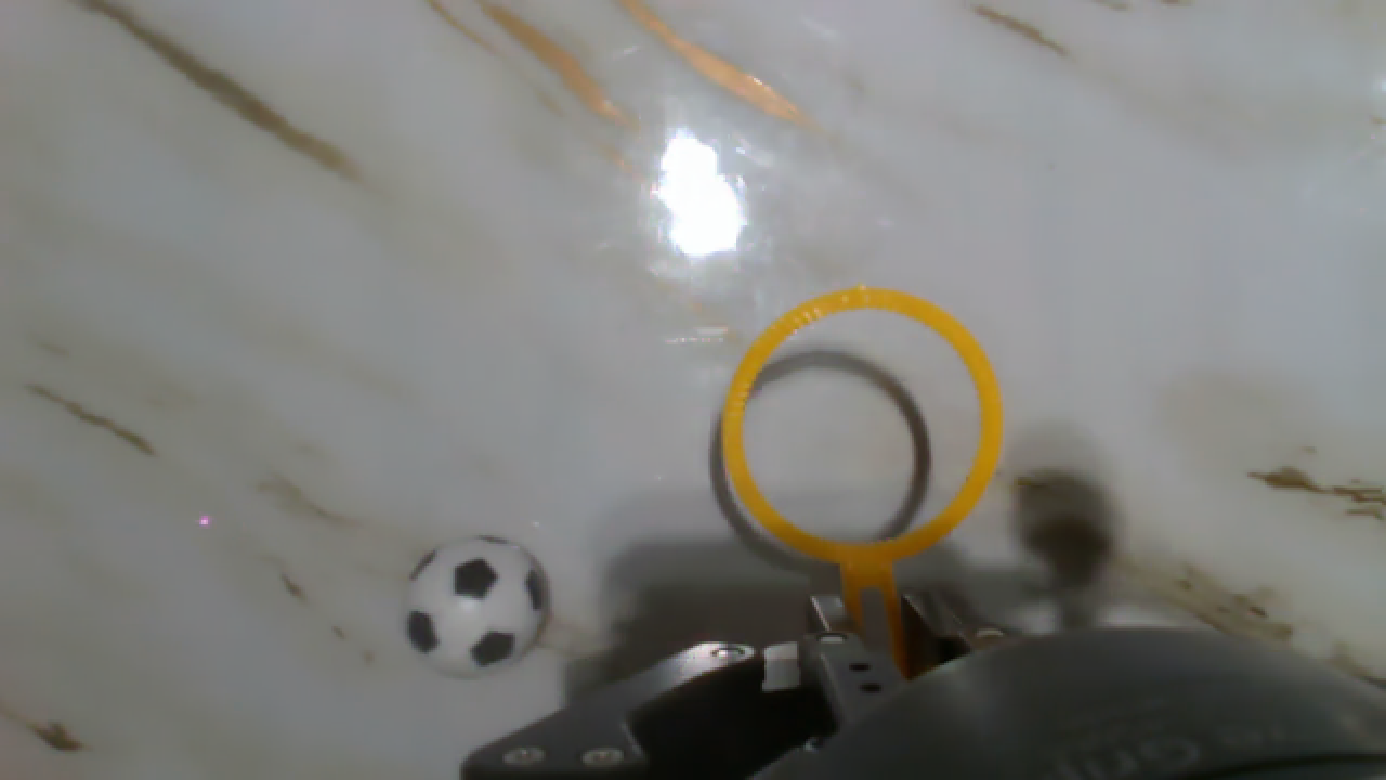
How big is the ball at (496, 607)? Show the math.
Physical size: about 3.4 cm
Endpoints: (408, 607), (546, 607)
Size in the image = 546 - 408 = 138 px
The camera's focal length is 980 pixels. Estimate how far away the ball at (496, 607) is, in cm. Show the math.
Depth = focal length * physical size / size in the image = 980 * 3.4 / 138 = 24.1 cm
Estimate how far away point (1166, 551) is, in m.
0.273
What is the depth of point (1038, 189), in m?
0.269
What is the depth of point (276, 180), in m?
0.266
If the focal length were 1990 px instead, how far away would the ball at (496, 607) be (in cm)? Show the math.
Depth = focal length * physical size / size in the image = 1990 * 3.4 / 138 = 49.0 cm
